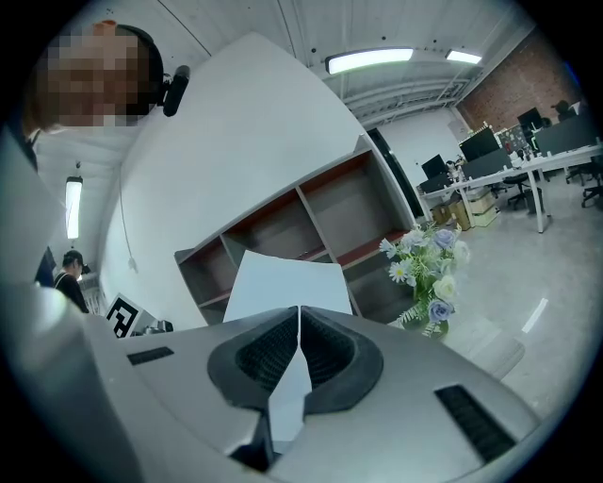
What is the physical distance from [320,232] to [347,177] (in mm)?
259

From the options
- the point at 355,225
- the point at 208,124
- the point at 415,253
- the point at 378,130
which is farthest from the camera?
the point at 378,130

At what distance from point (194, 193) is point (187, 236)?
0.232m

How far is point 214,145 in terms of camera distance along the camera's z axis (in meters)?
0.579

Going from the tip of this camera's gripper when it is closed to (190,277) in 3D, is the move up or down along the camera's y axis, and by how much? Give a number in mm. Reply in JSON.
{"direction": "down", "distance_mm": 130}

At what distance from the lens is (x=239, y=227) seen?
1.691ft

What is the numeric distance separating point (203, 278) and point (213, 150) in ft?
2.123

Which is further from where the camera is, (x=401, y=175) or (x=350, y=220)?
(x=401, y=175)

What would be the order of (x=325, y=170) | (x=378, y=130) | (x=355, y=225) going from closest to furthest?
(x=325, y=170) < (x=355, y=225) < (x=378, y=130)

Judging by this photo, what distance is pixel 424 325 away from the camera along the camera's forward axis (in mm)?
184

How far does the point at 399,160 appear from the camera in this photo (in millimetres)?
2773

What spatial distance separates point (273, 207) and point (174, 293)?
903 millimetres

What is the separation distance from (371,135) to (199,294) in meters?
4.321

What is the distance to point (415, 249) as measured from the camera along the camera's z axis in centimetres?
23.1

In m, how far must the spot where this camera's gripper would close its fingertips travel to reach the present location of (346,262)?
0.344

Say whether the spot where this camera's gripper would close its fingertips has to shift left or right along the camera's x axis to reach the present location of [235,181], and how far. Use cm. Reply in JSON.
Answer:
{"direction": "left", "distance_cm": 29.3}

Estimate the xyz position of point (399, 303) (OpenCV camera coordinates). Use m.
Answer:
(0.391, 0.260, 0.478)

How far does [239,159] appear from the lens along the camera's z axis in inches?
22.20

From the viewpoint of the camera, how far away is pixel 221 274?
0.640 metres

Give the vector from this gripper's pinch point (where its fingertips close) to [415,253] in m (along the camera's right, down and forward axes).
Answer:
(0.221, -0.025, 0.121)

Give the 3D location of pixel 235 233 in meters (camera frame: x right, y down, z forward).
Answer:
(-0.266, -0.020, 0.532)

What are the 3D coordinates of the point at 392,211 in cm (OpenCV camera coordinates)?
(31.0, -9.2, 44.0)

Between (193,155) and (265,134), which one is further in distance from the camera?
(193,155)

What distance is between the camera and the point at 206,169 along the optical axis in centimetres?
59.6

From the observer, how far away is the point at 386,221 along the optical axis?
0.493 m

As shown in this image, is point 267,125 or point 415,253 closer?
point 415,253

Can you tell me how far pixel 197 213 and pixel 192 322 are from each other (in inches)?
27.33
